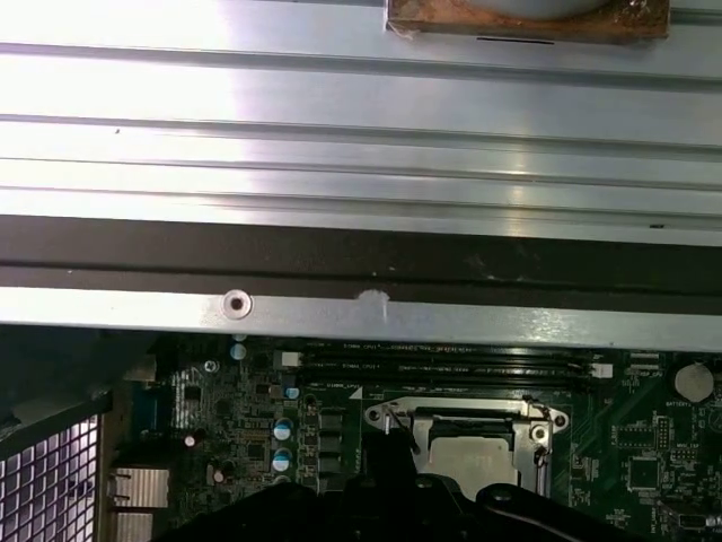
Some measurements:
Prompt: Who's farther from the camera here, point (411,364) or point (456,191)?
Response: point (456,191)

Prompt: If I'm looking through this camera, how far away is point (505,256) (inches)?
Response: 2.9 inches

Prompt: I want to know how far point (607,228) is from the camera. I need it in inches.
Response: 10.2 inches

Prompt: how far point (607,228) from point (430,448)
I need it in inches.
Response: 6.4 inches

Prompt: how far is it point (517,374) to point (456,191)
I need it in inches.
Response: 4.2 inches

Prompt: I want to know how far point (517,374) is from the camera. I need it in inches.
Response: 8.8 inches

Prompt: Depth of point (500,473) from the viewer (inches)?
Response: 8.5 inches

